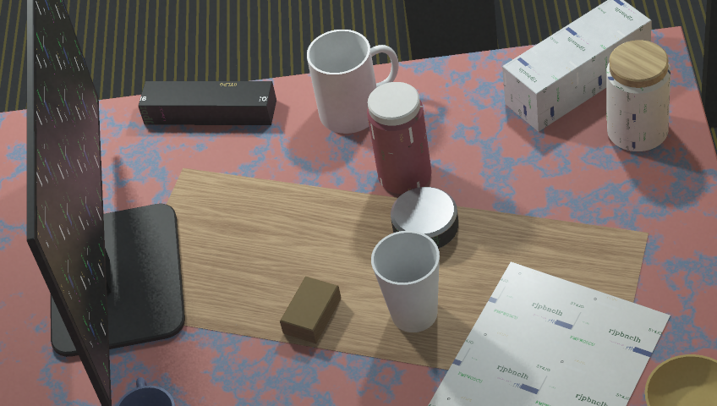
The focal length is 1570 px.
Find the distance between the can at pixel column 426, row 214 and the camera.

~6.5 feet

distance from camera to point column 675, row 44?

~7.1 feet

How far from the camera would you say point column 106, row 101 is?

~7.4 feet

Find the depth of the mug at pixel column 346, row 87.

~6.8 feet

